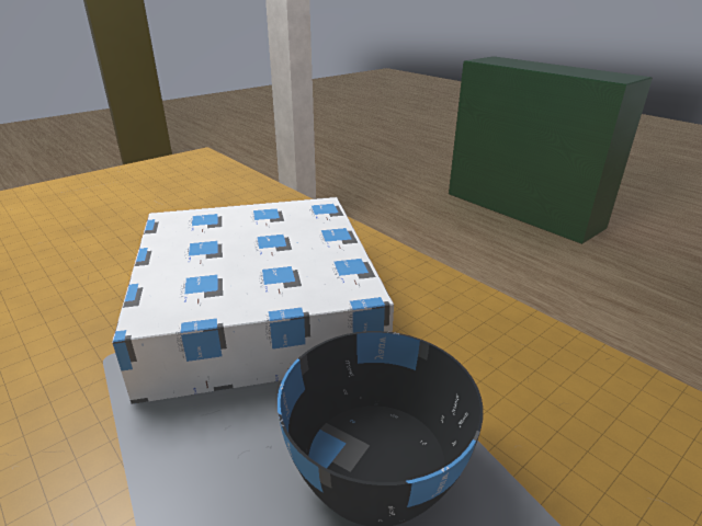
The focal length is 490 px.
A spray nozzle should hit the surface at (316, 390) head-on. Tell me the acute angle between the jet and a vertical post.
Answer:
Approximately 74 deg.
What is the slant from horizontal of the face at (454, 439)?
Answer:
Approximately 70 deg.
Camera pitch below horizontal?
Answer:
Approximately 30 deg.
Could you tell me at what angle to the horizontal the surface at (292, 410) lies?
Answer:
Approximately 77 deg.
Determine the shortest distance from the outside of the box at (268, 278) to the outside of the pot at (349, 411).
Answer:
Approximately 31 mm.
